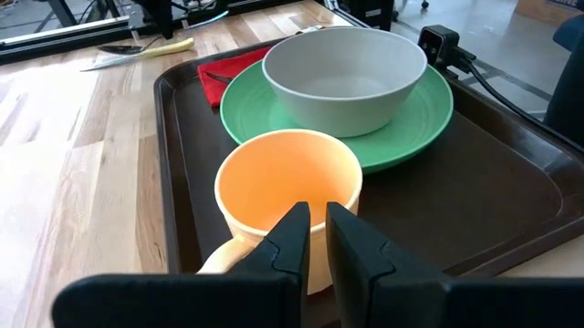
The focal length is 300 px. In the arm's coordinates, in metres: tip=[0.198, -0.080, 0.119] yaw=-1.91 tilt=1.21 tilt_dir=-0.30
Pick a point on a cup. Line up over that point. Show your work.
Cup: pixel (284, 182)
Going straight down, the gripper lands: below the image
Offset right in the image ~ -0.026 m
Offset up in the image ~ 0.092 m
Image right, in the arm's axes = (cos(yaw), sin(yaw)) = (cos(-1.91), sin(-1.91)) = (-0.333, -0.943)
Image up, in the arm's axes = (-sin(yaw), cos(yaw)) = (0.943, -0.333)
Move = offset right * image right + offset up * image up = -0.026 * (-0.333, -0.943) + 0.092 * (0.943, -0.333) = (0.095, -0.006) m
New position = tip + move = (0.198, -0.080) + (0.095, -0.006) = (0.293, -0.086) m
Length of the move = sqrt(0.095**2 + (-0.006)**2) = 0.095 m
Lined up before moving (within 0.02 m)? 0.095 >= 0.02, so no
